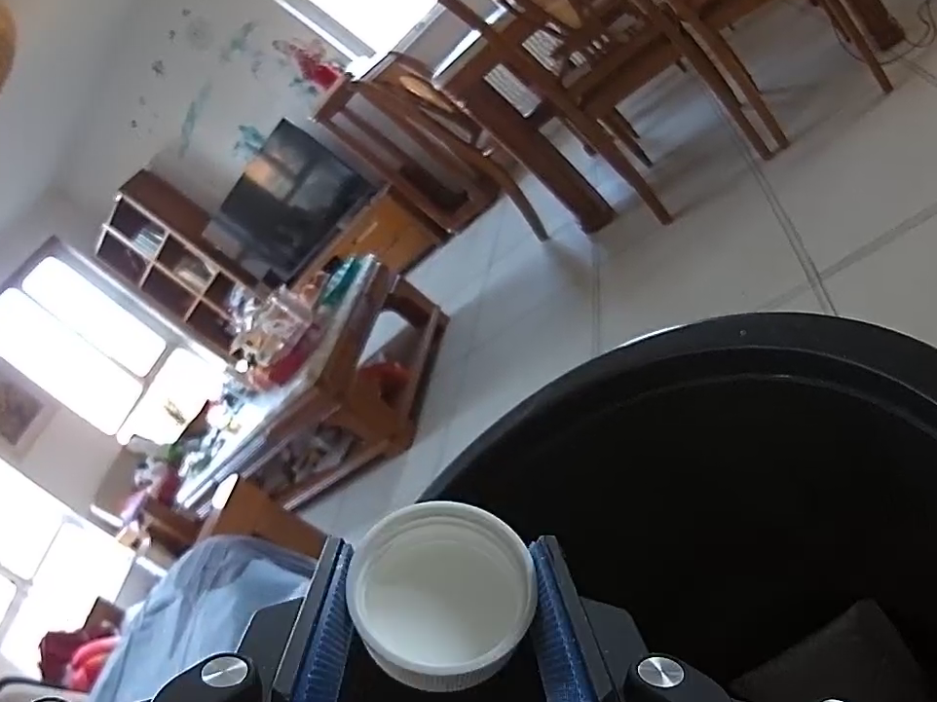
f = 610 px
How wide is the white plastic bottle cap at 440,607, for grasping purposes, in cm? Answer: Just about 3.8 cm.
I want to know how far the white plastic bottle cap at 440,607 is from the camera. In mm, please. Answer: I'd estimate 117 mm.
